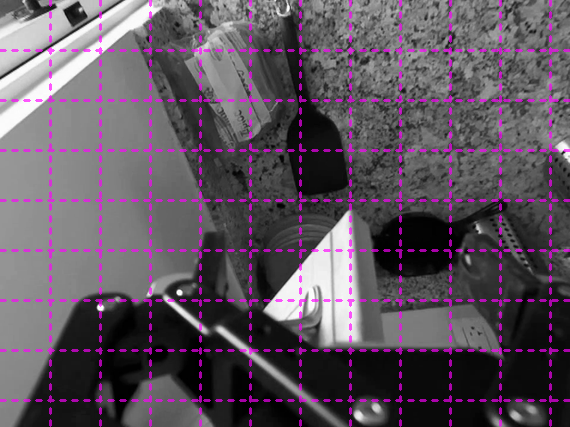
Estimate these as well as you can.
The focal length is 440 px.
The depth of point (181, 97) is 633 millimetres.
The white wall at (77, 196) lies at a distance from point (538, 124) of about 713 millimetres.
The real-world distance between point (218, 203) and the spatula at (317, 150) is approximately 198 millimetres.
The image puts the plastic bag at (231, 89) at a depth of 642 millimetres.
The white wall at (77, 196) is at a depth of 418 millimetres.
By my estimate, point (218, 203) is 756 millimetres from the camera.
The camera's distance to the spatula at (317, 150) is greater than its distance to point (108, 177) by 305 millimetres.
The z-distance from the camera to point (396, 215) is 870 millimetres.
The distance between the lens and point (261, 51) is 654 millimetres.
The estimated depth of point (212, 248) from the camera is 140 millimetres.
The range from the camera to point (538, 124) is 742 millimetres.
